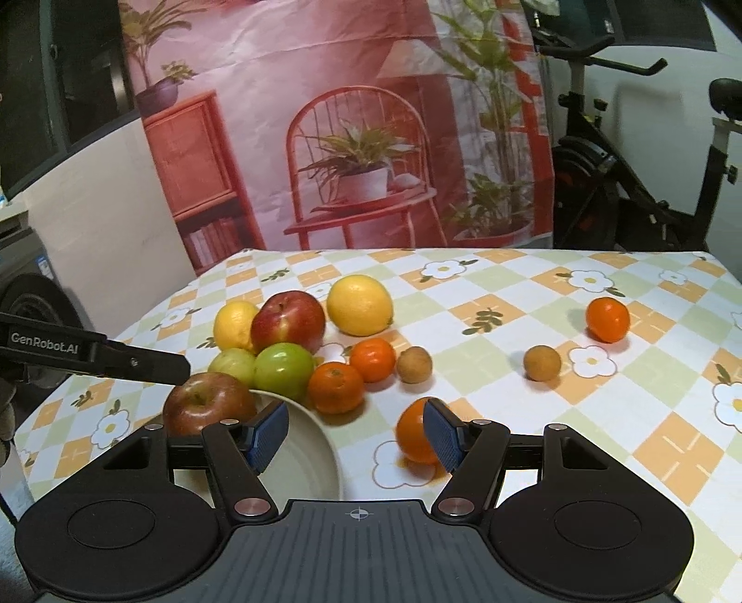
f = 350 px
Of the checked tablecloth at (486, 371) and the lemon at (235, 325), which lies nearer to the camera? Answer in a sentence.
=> Comparing the checked tablecloth at (486, 371) with the lemon at (235, 325), the nearer to the camera is the checked tablecloth.
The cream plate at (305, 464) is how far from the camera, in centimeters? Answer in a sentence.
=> The cream plate at (305, 464) is at a depth of 20.5 centimeters.
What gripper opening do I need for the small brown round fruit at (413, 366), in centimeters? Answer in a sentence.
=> The small brown round fruit at (413, 366) is roughly 2.7 centimeters across.
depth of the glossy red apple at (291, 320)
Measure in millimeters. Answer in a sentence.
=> In camera coordinates, the glossy red apple at (291, 320) has a depth of 279 millimeters.
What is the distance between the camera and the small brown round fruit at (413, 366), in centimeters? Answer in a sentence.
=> From the viewpoint of this photo, the small brown round fruit at (413, 366) is 24.4 centimeters away.
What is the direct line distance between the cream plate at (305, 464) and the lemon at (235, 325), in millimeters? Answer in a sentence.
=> The direct distance between the cream plate at (305, 464) and the lemon at (235, 325) works out to 160 millimeters.
